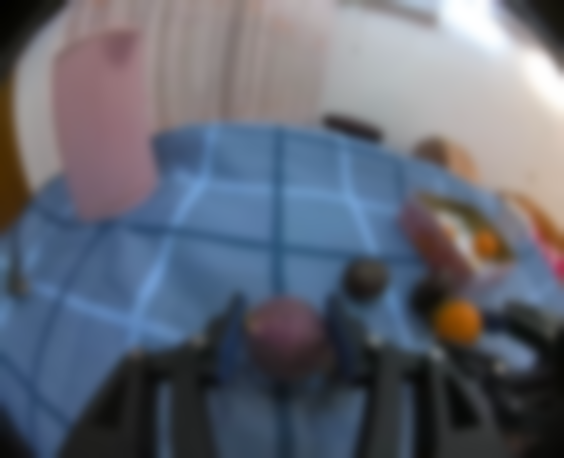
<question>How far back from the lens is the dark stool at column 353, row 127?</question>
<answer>169.9 cm</answer>
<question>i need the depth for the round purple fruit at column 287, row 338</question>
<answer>9.5 cm</answer>
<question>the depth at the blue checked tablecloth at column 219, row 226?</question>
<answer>21.1 cm</answer>
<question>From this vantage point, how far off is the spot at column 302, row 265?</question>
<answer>19.0 cm</answer>
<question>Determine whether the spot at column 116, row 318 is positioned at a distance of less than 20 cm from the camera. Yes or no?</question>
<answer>yes</answer>
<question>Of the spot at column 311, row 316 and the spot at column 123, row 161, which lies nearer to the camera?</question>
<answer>the spot at column 311, row 316</answer>
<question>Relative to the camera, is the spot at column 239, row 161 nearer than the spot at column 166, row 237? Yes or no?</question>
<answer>no</answer>
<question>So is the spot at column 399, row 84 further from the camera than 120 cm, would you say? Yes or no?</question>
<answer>yes</answer>
